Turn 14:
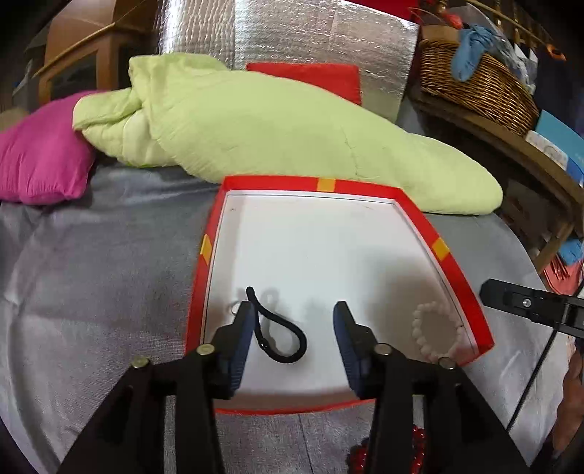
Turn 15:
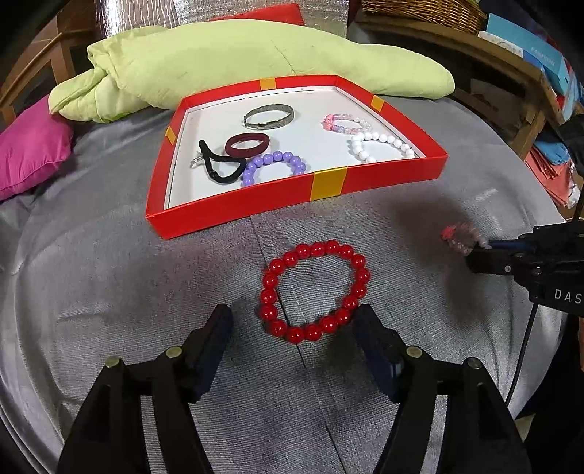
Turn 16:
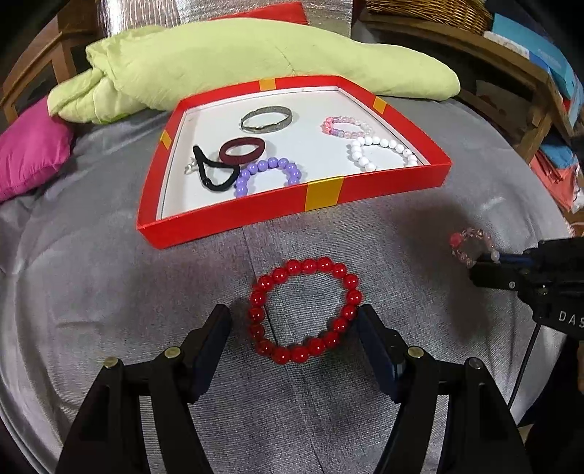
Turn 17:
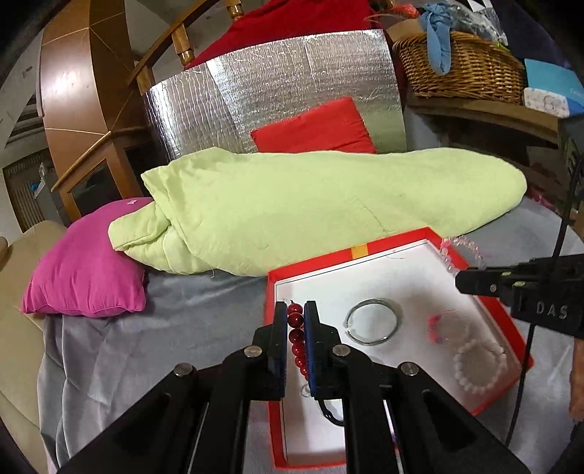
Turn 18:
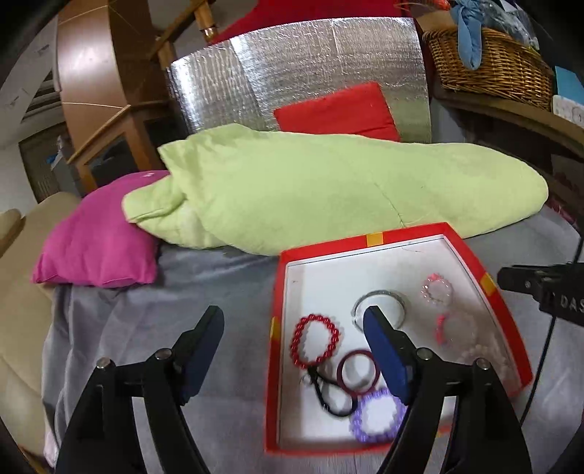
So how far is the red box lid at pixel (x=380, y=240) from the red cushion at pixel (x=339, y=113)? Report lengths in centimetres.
58.1
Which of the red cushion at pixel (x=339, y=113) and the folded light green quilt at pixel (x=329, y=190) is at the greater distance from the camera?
red cushion
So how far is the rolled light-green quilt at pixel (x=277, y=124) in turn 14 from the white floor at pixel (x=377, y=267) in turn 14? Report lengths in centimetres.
20.6
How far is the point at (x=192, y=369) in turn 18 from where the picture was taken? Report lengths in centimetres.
7.1
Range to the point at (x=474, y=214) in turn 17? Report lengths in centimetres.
29.1
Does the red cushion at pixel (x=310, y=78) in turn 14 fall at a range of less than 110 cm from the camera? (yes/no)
yes
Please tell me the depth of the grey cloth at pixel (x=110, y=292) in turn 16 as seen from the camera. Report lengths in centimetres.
13.0
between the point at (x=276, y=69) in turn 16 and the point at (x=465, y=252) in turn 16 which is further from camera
point at (x=276, y=69) in turn 16
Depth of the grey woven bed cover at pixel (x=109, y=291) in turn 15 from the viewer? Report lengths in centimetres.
12.9
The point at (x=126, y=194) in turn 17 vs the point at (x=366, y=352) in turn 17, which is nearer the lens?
point at (x=366, y=352) in turn 17
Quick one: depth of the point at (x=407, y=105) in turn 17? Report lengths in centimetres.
72.8
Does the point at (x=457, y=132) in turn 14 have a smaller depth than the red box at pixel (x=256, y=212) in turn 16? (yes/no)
no
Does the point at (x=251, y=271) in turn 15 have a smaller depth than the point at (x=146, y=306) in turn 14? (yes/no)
yes
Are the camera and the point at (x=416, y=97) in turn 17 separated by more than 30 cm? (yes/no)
yes
